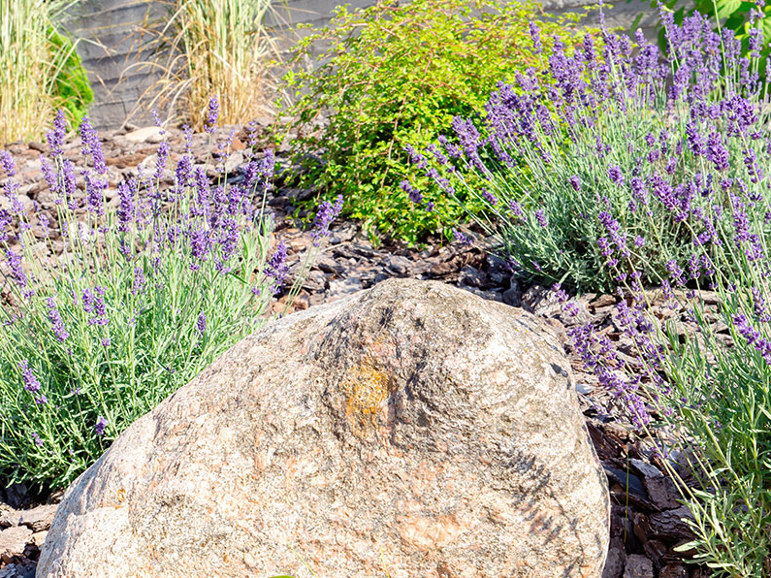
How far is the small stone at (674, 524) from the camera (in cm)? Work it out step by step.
Edge pixels: (648, 518), (691, 518)
Actual size ≈ 11.0 cm
Size in pixels = 691 − 648 = 43 px
Focal length ≈ 810 px
Distance from the camera = focal length × actual size / size in pixels = 810 × 11.0 / 43 = 207.2 cm
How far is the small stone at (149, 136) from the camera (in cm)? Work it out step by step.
Edge pixels: (124, 134), (168, 134)
Actual size ≈ 36.5 cm
Size in pixels = 168 − 124 = 44 px
Distance from the camera = focal length × actual size / size in pixels = 810 × 36.5 / 44 = 671.9 cm
